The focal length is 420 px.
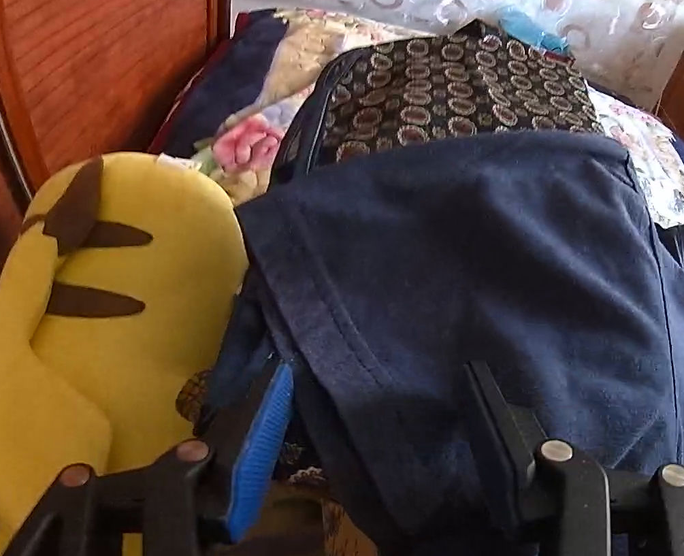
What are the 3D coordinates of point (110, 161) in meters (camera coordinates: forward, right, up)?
(0.329, -0.212, 0.102)

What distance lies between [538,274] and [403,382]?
0.216 ft

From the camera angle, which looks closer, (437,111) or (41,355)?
(437,111)

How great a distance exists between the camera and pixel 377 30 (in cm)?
105.9

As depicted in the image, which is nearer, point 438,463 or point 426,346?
point 438,463

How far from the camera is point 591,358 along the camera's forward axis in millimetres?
125

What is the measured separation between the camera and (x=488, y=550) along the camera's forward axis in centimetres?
9.8

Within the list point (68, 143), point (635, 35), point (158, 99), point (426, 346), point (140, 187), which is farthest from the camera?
point (635, 35)

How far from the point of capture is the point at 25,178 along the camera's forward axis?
16.24 inches

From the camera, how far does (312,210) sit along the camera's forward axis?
0.152m

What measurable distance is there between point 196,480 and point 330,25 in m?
1.171

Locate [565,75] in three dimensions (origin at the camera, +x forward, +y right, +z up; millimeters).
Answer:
(236, 153, 141)

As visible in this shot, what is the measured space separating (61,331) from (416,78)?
295 mm

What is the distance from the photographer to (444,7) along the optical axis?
1.559 metres

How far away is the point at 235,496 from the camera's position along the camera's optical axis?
0.068 meters

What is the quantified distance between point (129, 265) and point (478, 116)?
27.3 cm

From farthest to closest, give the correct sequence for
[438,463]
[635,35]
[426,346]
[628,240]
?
[635,35] > [628,240] > [426,346] > [438,463]

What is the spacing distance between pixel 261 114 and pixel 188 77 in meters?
0.370

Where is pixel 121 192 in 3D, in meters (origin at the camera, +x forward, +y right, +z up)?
(0.316, -0.189, 0.070)

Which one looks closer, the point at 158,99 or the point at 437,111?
the point at 437,111

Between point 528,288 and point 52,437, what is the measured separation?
0.273 meters

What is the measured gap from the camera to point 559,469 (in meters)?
0.066

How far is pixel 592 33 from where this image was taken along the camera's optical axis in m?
1.464
